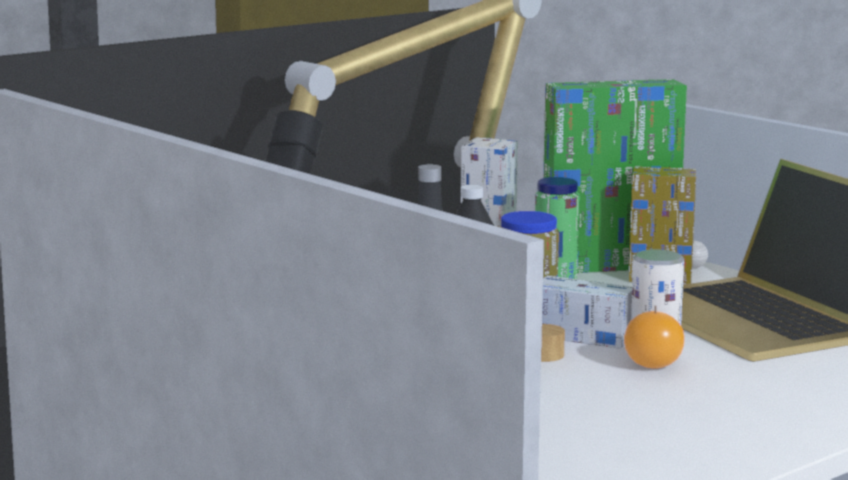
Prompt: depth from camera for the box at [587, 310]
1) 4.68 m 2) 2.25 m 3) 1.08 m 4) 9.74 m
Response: 2)

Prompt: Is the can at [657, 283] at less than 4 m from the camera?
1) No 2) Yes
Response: 2)

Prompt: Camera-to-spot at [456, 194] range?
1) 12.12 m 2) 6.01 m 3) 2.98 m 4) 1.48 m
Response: 3)

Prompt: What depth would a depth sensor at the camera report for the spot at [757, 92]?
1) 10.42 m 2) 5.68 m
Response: 2)

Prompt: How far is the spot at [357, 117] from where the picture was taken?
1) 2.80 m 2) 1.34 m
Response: 1)

